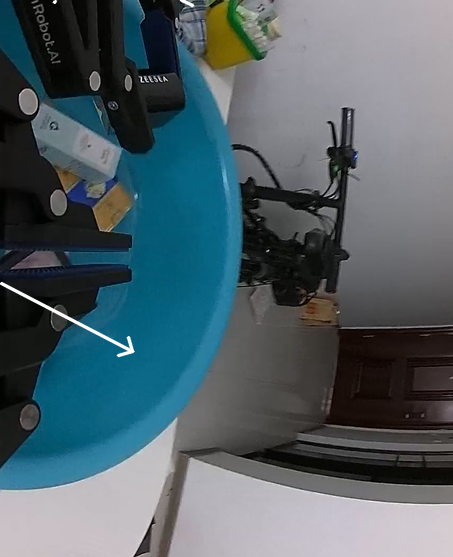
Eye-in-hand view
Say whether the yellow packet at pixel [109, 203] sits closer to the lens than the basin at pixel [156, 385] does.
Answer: no
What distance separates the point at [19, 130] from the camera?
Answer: 0.061 meters
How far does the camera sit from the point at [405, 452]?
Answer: 2.150 meters
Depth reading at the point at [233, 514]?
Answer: 1.183 meters
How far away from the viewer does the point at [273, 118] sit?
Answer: 0.982 meters
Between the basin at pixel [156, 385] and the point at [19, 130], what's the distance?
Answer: 0.199 meters
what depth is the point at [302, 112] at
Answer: 0.932 meters
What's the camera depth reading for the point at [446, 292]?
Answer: 2.173 meters
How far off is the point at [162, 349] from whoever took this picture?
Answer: 0.251 meters
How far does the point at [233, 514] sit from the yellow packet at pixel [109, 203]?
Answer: 1.468 meters
